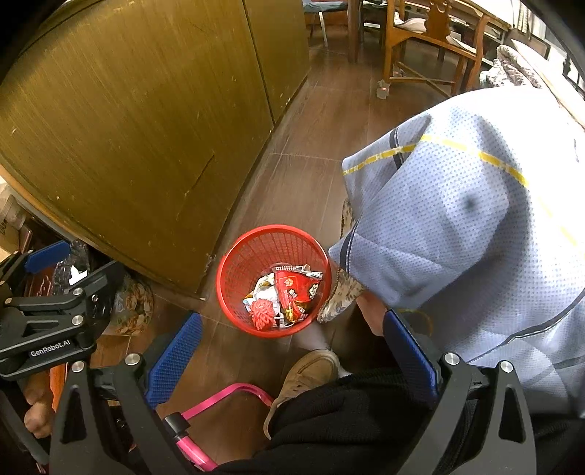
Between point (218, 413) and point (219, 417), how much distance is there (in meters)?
0.014

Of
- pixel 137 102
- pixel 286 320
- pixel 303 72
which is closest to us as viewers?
pixel 137 102

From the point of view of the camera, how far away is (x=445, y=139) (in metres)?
0.089

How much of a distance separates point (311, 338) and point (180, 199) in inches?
16.60

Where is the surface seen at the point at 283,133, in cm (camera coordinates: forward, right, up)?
(81.6, -4.0, 46.3)

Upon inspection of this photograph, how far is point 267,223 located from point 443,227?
578 mm

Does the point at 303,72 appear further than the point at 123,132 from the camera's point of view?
Yes

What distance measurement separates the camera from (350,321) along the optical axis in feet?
1.699

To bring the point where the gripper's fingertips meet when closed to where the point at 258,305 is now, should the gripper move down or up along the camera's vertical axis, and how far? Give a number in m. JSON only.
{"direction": "down", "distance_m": 0.067}

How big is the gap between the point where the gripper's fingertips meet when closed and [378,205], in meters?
0.084

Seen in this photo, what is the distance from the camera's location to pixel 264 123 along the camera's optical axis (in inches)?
25.29

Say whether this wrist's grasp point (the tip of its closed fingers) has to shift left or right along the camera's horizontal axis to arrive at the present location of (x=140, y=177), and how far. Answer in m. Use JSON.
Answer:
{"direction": "left", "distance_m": 0.233}

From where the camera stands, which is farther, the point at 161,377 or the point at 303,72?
the point at 303,72

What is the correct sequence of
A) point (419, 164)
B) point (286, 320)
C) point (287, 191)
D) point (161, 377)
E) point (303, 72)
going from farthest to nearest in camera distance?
1. point (303, 72)
2. point (287, 191)
3. point (286, 320)
4. point (419, 164)
5. point (161, 377)

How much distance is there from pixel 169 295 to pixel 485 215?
715 mm

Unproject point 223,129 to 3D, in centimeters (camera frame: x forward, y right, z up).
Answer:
(44.7, -16.0, 27.5)

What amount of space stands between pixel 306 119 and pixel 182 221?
714 mm

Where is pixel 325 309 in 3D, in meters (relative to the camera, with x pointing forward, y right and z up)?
(0.300, 0.043, -0.082)

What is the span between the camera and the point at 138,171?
0.262m

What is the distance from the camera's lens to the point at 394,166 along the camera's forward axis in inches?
5.23

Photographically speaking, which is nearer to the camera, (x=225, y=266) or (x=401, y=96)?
(x=225, y=266)

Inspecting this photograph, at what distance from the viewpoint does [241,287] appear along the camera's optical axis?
0.494 metres

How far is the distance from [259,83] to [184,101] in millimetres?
331

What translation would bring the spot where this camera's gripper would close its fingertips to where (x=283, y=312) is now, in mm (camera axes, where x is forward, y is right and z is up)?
(272, -21, -80)

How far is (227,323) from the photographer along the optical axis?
55.0cm

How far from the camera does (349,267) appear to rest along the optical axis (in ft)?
0.552

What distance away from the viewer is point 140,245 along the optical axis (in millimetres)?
302
